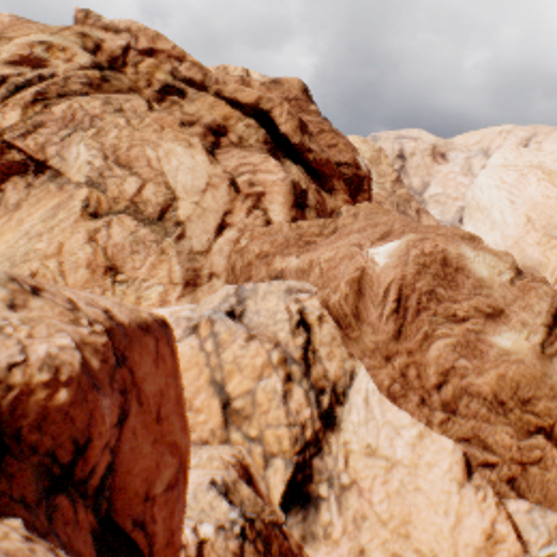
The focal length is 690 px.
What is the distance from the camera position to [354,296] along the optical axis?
3101 cm

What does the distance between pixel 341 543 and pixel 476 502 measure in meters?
5.22

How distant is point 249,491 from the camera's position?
20.9 meters

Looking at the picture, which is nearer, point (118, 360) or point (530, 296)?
point (118, 360)

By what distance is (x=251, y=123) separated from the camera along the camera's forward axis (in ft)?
157

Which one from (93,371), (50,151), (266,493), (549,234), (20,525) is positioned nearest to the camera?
(20,525)

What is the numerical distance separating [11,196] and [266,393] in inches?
796

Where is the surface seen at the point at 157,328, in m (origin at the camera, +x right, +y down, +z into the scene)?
(-1.92, 0.69, 11.89)

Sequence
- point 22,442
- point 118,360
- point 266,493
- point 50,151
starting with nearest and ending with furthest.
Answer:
point 22,442, point 118,360, point 266,493, point 50,151

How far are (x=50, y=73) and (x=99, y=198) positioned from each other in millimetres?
9672

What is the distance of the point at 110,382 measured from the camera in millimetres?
9326

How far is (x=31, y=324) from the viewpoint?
8.66 metres

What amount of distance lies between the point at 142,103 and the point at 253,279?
13.9 metres

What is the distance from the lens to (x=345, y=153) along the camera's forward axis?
182 ft

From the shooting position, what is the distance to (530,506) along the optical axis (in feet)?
91.8

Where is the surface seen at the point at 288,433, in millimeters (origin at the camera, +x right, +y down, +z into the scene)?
(494, 5560, 27968)

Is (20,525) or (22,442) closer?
(20,525)

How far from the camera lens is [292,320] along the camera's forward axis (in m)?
30.5

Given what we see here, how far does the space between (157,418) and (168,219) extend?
96.7 ft

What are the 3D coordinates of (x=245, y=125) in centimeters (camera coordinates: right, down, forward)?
(-234, -1090, 4753)

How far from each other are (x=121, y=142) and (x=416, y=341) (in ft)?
70.1

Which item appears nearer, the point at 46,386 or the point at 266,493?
the point at 46,386

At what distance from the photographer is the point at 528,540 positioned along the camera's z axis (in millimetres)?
26537
